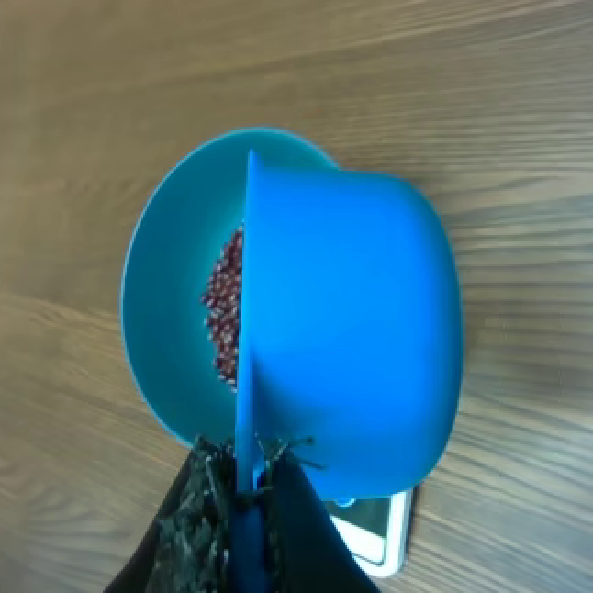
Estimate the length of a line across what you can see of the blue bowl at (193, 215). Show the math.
Actual span ≈ 16.4 cm
Edges: (153, 412), (261, 129)
Span in the image = sqrt((261 - 153)^2 + (412 - 129)^2) = 303 px
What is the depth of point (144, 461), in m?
0.465
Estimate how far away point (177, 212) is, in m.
0.360
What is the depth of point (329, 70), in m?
0.414
